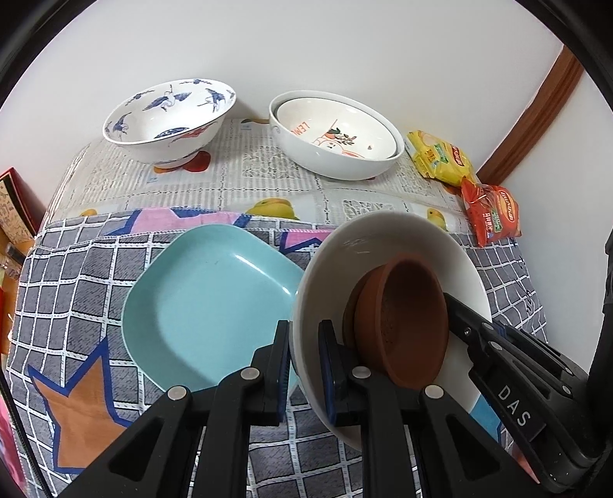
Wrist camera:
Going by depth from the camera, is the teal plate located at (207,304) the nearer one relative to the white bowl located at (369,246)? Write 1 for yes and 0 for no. 0
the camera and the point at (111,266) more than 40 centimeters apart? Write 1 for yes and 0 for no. 0
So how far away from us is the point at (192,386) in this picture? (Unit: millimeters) 143 millimeters
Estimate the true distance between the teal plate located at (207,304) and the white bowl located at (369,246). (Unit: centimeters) 13.7 centimeters
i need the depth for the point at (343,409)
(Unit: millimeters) 62 millimeters
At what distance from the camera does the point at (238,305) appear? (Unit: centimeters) 19.1 centimeters
